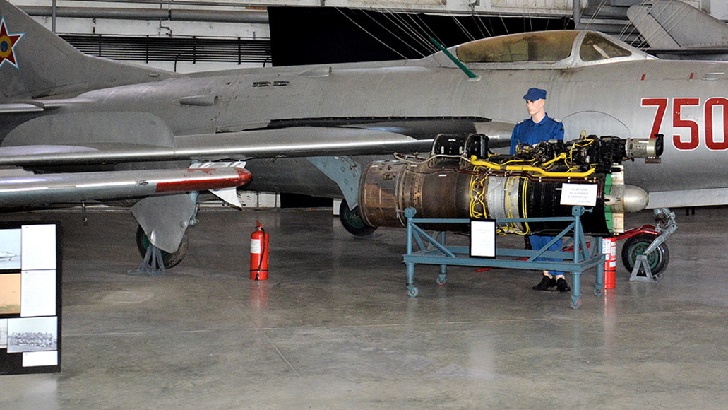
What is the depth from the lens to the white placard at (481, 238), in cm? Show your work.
Opposite edges: (482, 220), (482, 257)
Actual size parallel to the image plane ≈ 31.3 cm
Size in pixels = 257 − 220 = 37 px
Focal length ≈ 800 px
Depth = focal length × actual size / size in pixels = 800 × 31.3 / 37 = 676.8 cm
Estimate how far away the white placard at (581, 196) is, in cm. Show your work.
Opposite edges: (560, 193), (597, 195)
Actual size parallel to the image plane ≈ 29.6 cm
Size in pixels = √((597 − 560)² + (195 − 193)²) = 37 px
Depth = focal length × actual size / size in pixels = 800 × 29.6 / 37 = 640.0 cm
